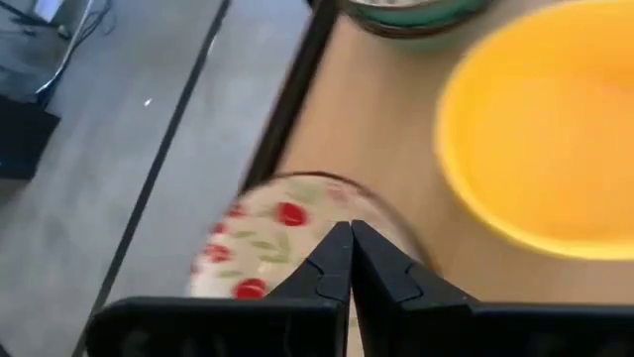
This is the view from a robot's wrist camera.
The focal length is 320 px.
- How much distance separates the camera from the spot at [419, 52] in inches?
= 10.2
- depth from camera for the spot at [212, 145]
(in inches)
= 51.1
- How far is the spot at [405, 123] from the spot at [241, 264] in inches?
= 6.7
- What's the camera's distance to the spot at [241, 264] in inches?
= 5.7
